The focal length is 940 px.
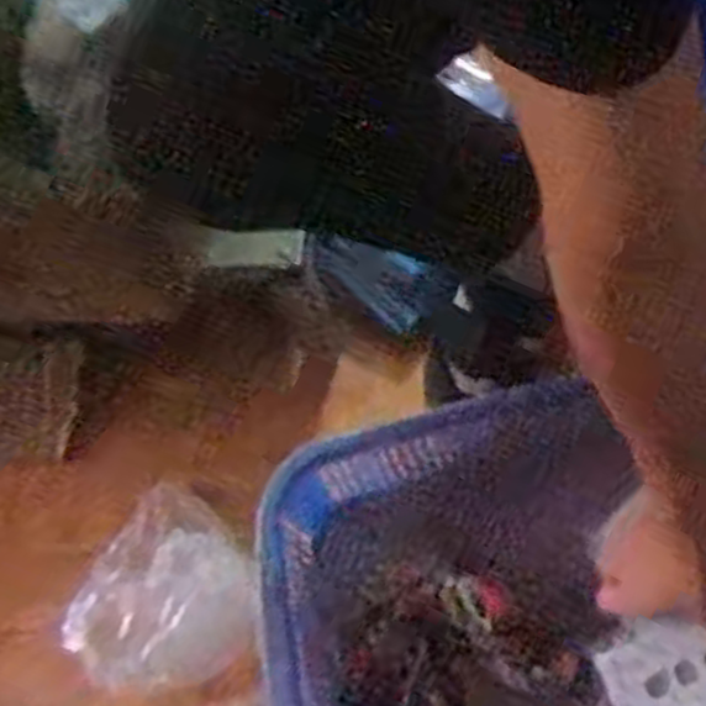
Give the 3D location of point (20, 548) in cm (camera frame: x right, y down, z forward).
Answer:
(-31.5, 18.5, 100.6)

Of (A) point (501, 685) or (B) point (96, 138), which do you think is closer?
(B) point (96, 138)

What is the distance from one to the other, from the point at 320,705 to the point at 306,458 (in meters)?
0.178

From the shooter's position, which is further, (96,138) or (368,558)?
(368,558)

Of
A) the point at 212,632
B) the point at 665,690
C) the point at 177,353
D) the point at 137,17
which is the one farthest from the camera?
the point at 177,353

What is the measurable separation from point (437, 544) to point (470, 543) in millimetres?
27

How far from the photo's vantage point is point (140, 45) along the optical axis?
1.844 feet

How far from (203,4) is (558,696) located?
0.558 m

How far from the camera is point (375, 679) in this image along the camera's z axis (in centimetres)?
73.7

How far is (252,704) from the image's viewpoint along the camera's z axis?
2.514 ft

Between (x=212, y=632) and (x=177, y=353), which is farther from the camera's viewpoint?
(x=177, y=353)

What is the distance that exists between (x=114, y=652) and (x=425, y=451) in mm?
269

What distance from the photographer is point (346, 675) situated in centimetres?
73.5

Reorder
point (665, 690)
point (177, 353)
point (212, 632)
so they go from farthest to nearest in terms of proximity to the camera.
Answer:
point (177, 353) → point (212, 632) → point (665, 690)

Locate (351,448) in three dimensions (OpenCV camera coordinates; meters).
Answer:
(0.002, 0.076, 0.793)

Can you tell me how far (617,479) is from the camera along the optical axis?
0.775 m

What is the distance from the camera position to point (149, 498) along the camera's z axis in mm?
880

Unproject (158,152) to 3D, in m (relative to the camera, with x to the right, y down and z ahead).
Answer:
(-0.122, -0.130, 0.621)

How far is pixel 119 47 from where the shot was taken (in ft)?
1.792

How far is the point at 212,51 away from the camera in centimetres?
62.7

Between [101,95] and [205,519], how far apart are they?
0.402 metres

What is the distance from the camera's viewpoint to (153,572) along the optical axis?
2.620 ft

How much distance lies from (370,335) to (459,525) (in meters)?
0.209
